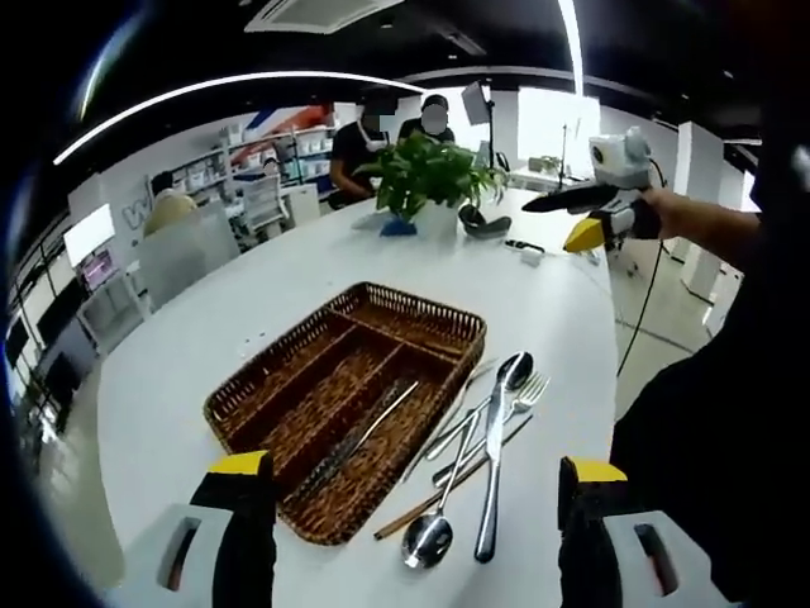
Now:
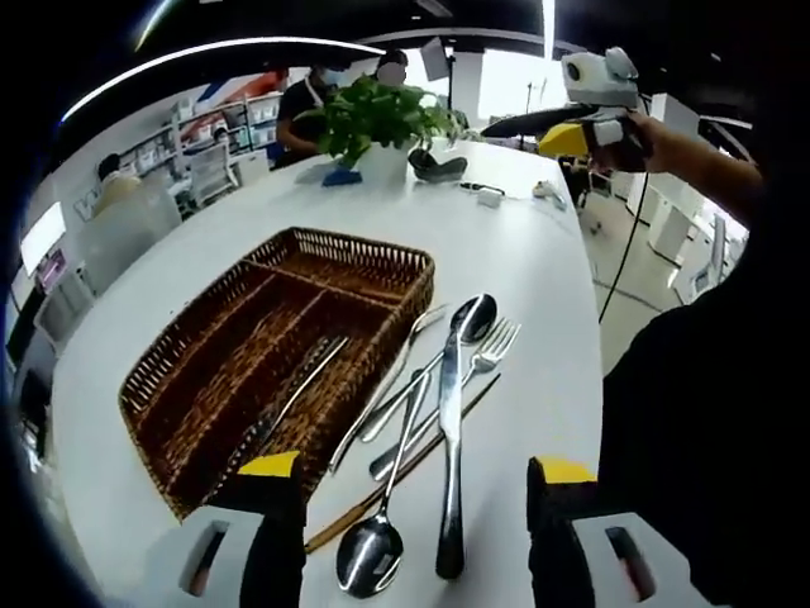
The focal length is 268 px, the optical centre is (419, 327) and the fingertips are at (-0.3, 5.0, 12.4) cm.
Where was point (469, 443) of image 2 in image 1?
[506, 464]
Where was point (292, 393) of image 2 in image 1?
[373, 421]
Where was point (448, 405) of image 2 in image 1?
[492, 436]
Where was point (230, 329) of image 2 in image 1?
[318, 367]
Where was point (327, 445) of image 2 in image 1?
[404, 460]
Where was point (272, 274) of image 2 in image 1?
[353, 324]
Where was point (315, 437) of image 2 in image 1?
[401, 453]
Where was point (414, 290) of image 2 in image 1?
[471, 349]
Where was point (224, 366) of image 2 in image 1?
[310, 395]
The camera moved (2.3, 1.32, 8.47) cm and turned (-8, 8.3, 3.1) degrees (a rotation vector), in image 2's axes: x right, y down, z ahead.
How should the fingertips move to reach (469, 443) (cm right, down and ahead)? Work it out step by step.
Same point in image 1: (506, 464)
Lens distortion: too large to triangulate
Depth ≈ 20.6 cm
Right of the camera ≈ 4.2 cm
Down from the camera ≈ 9.7 cm
From the fingertips = (right, down, depth) - fingertips = (4.2, 9.7, 20.6) - (-0.3, 5.0, 12.4) = (4.5, 4.7, 8.2) cm
Between the fingers? no
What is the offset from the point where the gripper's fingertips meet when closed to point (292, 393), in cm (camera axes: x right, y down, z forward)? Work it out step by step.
Same point in image 1: (373, 421)
Lens distortion: too large to triangulate
Depth ≈ 22.3 cm
Right of the camera ≈ -11.7 cm
Down from the camera ≈ 6.1 cm
From the fingertips = (right, down, depth) - fingertips = (-11.7, 6.1, 22.3) - (-0.3, 5.0, 12.4) = (-11.4, 1.1, 9.9) cm
Between the fingers? no
